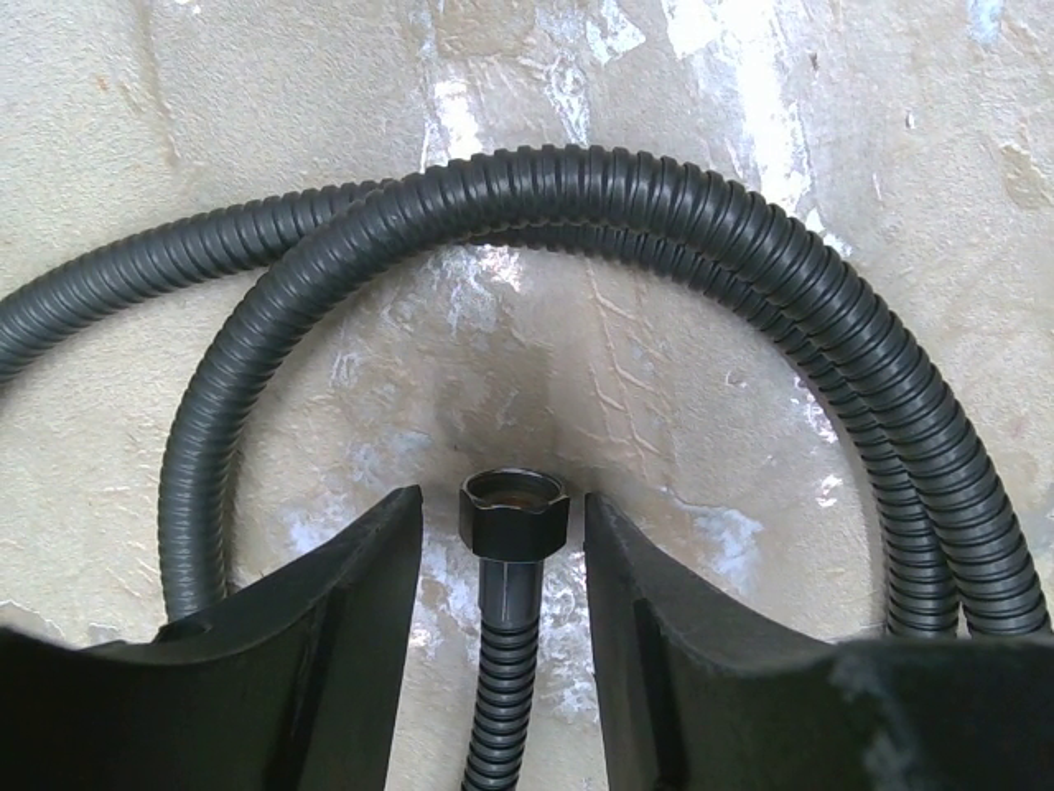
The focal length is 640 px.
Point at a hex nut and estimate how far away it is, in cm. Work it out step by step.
Location: (519, 516)
Edge pixels: (460, 515), (568, 515)
Apparent size = 568 - 460 = 108 px
Physical size: about 2.3 cm
Depth = focal length * physical size / apparent size = 640 * 2.3 / 108 = 13.6 cm
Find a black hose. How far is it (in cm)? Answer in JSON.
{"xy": [659, 205], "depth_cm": 11.0}
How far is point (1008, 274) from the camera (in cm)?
13.0
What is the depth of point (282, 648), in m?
0.07
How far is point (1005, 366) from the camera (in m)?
0.14
